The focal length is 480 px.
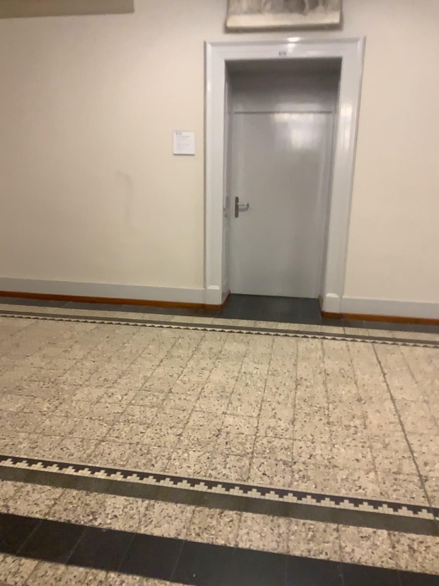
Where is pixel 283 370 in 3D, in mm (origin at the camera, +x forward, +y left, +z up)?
(3477, -468, -606)

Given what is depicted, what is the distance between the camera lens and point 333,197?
4598 mm

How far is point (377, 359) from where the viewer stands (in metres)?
3.65

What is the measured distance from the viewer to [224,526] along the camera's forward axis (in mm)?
1958

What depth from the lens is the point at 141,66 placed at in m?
4.54

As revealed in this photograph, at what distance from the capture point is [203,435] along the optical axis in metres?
2.63

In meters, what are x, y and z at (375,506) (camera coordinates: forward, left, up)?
(2.07, -0.67, -0.94)

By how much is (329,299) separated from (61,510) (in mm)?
3277

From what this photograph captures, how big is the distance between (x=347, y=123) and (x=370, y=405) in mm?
2602

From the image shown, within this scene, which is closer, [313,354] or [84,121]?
[313,354]

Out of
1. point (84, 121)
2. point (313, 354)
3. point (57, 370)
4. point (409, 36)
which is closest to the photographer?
point (57, 370)

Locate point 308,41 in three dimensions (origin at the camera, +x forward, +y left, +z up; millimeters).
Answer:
(4184, -781, 2123)

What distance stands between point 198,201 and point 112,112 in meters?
1.20

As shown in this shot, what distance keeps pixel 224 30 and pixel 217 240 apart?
1905 millimetres

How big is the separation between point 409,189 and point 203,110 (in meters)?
2.03

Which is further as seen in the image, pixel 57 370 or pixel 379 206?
pixel 379 206

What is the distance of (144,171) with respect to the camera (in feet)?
15.6

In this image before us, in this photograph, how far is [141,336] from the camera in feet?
13.5

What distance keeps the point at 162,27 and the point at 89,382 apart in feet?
10.7

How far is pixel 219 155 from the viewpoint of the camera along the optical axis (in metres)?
4.62

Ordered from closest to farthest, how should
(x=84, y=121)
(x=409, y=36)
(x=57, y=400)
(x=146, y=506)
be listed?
(x=146, y=506) < (x=57, y=400) < (x=409, y=36) < (x=84, y=121)

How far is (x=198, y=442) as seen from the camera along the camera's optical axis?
256 cm

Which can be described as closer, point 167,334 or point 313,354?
point 313,354
